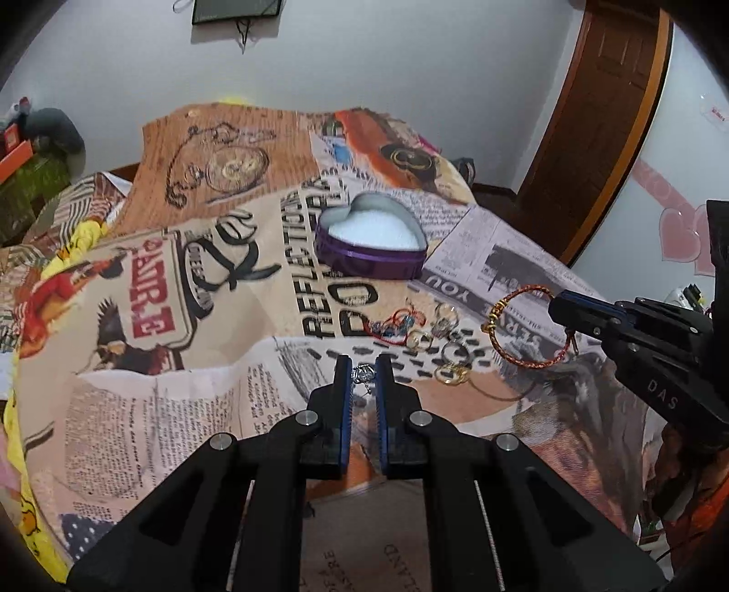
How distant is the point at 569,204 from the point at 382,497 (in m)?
2.12

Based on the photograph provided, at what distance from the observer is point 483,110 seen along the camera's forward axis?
4.665 ft

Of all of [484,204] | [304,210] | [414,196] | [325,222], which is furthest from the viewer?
[484,204]

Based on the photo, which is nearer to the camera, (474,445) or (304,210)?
(474,445)

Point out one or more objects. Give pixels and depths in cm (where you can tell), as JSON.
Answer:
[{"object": "purple heart-shaped tin", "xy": [372, 243], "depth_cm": 25.2}, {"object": "door", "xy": [597, 119]}, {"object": "small silver earring", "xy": [363, 375], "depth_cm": 17.1}]

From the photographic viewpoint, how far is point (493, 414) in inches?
6.22

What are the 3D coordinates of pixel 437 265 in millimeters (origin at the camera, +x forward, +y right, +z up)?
(279, 74, 28)

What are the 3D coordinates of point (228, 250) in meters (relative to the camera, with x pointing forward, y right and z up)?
(0.269, -0.144, 0.045)

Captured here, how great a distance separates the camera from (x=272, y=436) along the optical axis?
0.230 feet

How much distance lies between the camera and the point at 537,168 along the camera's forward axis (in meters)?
1.71

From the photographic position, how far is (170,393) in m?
0.14

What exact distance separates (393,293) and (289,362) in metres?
0.11

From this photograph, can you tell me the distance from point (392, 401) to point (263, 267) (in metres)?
0.18

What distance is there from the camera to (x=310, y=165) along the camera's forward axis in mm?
475

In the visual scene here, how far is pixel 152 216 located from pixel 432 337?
0.50 metres

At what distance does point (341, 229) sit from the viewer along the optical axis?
254 mm

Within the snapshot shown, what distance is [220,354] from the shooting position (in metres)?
0.18

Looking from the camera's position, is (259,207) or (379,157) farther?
(379,157)
